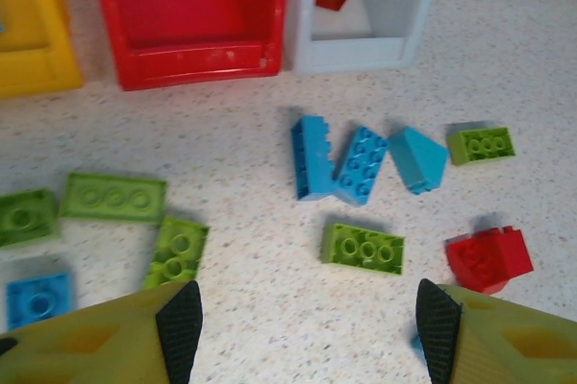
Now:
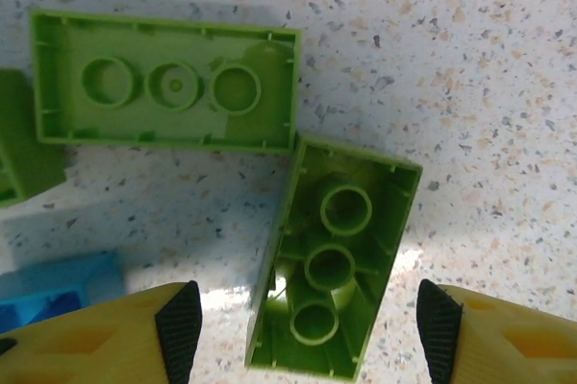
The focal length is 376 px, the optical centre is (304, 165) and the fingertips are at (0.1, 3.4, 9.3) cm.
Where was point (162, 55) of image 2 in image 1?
[112, 188]
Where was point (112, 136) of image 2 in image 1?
[87, 217]
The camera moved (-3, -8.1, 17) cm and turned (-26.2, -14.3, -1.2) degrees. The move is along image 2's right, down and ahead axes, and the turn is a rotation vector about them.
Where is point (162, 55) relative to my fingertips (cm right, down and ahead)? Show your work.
Same point in image 1: (112, 188)
Lens distortion: too large to triangulate
Depth by eye ≈ 9.5 cm
Right of the camera = (x − centre x) × depth ÷ focal length = (162 − 304) × 9.5 ÷ 376 = -3.6 cm
Down from the camera = (y − centre y) × depth ÷ focal length = (55 − 165) × 9.5 ÷ 376 = -2.8 cm
Offset = (right, down, depth) − fingertips = (-3.6, -2.8, 9.5) − (0.1, 3.4, 9.3) = (-3.7, -6.2, 0.2) cm
Between the fingers? no
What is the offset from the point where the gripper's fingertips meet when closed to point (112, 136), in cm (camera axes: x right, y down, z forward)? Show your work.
Same point in image 1: (87, 217)
Lens distortion: small
With the camera's turn undone = (87, 217) rotated by (26.2, 14.3, 1.2) degrees = (194, 40)
Parallax in y = 40 − 136 = -96 px
Pixels from centre = 40 − 165 = -125 px
Depth = (focal length × move down − pixels from centre × move ahead) ÷ parallax = (376 × (-8.1) − (-125) × 17) ÷ (-96) = (-3045.6 − (-2125)) ÷ (-96) = -920.6 ÷ (-96) = 9.6 cm
Right of the camera = (x − centre x) × depth ÷ focal length = (112 − 304) × 9.6 ÷ 376 = -4.9 cm
Down from the camera = (y − centre y) × depth ÷ focal length = (136 − 165) × 9.6 ÷ 376 = -0.7 cm
Offset = (right, down, depth) − fingertips = (-4.9, -0.7, 9.6) − (0.1, 3.4, 9.3) = (-5.0, -4.1, 0.3) cm
Between the fingers? no
